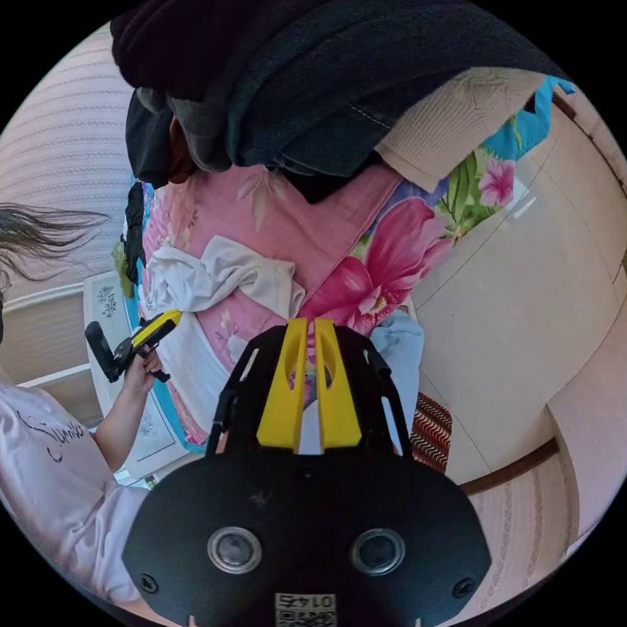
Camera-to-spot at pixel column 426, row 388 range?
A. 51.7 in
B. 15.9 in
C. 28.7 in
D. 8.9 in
C.
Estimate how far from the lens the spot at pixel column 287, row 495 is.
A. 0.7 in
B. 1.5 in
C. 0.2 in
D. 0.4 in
B.
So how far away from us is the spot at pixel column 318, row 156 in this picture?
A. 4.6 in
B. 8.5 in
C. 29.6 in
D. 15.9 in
A.
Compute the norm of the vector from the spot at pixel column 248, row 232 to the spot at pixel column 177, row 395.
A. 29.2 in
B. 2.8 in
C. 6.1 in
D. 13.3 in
A.
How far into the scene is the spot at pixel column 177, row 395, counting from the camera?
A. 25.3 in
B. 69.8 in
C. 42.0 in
A.
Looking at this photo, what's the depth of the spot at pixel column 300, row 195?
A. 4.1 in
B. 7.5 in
B.
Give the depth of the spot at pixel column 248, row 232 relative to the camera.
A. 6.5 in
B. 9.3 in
B.
